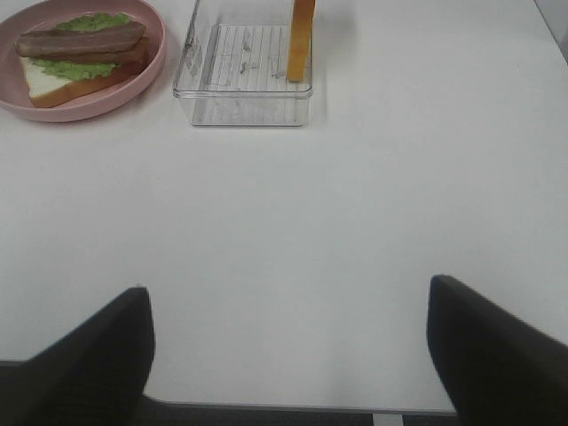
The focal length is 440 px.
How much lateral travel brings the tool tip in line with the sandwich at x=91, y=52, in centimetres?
19.0 cm left

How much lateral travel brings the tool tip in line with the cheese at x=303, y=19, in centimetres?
2.5 cm right

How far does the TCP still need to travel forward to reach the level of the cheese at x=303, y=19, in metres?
0.351 m

